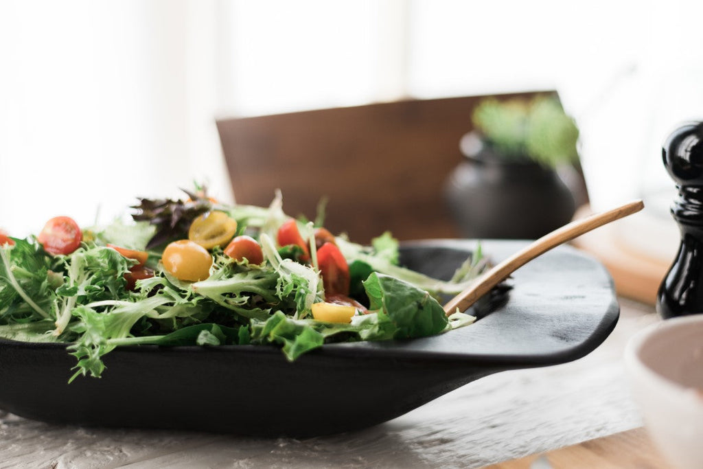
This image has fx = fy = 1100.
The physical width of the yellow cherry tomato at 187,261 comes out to 1.1 inches.
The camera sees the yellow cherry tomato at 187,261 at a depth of 24.0 inches.
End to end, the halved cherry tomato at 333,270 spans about 1.2 inches.
